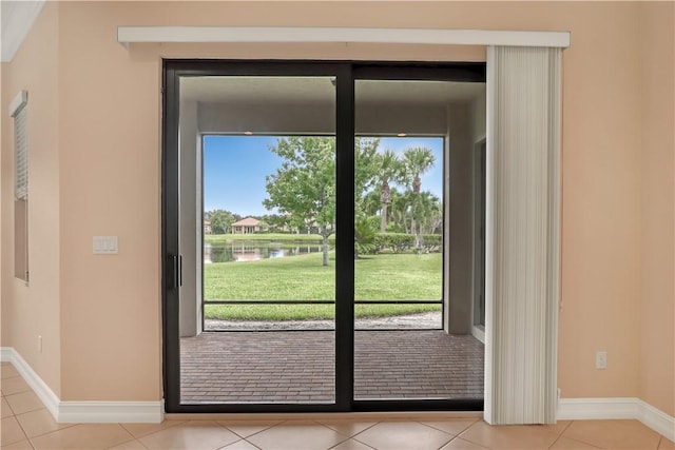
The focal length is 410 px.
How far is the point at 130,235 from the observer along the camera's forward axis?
8.62 ft

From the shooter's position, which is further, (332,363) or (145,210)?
(332,363)

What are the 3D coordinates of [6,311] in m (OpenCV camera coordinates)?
(-3.11, 0.81, 3.82)

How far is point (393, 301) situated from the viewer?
120 inches

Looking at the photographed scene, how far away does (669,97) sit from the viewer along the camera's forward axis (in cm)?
250

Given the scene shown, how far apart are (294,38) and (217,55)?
0.53 metres

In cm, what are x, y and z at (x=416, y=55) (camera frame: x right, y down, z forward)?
(51, -110, 263)

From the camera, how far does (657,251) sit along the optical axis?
2.57 meters

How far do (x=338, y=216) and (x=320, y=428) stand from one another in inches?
52.7

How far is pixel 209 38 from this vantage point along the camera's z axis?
8.15 ft

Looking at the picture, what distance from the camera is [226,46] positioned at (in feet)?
8.57

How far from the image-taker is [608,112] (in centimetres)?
267

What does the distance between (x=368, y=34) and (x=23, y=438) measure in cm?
319

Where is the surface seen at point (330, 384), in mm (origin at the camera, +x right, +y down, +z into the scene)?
(-51, 1188, 3031)

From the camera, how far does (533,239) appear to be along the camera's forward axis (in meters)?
2.57

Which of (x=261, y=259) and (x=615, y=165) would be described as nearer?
(x=615, y=165)

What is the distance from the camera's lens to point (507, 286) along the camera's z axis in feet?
8.47

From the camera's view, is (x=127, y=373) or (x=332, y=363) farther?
(x=332, y=363)

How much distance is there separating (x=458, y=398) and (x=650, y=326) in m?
1.32

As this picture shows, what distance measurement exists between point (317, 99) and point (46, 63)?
6.20 ft

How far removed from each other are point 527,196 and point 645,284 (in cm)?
99
